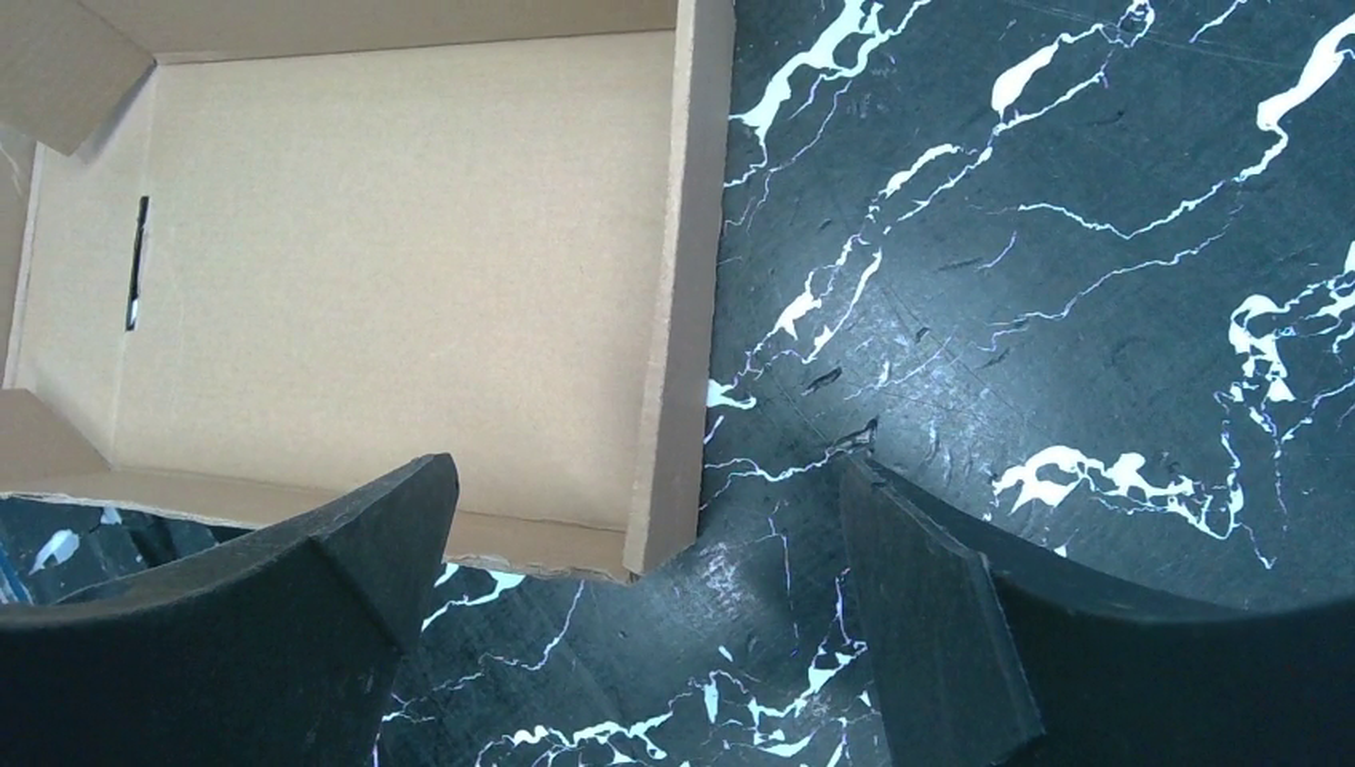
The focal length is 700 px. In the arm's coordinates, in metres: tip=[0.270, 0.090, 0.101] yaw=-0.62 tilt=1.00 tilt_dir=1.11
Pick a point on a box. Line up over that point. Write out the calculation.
Box: at (365, 248)
Where the gripper would land: (689, 470)
Error right in the image ≈ -0.138 m
Error up in the image ≈ 0.087 m
Image right, in the arm's axes = (cos(yaw), sin(yaw)) = (cos(-0.62), sin(-0.62)) = (0.814, -0.581)
Image up, in the arm's axes = (-sin(yaw), cos(yaw)) = (0.581, 0.814)
Move = error right * image right + error up * image up = -0.138 * (0.814, -0.581) + 0.087 * (0.581, 0.814) = (-0.062, 0.151) m
New position = tip + move = (0.270, 0.090) + (-0.062, 0.151) = (0.208, 0.241) m
Distance to move = sqrt((-0.062)^2 + 0.151^2) = 0.163 m
Already lined up (within 0.02 m)? 0.163 >= 0.02, so no
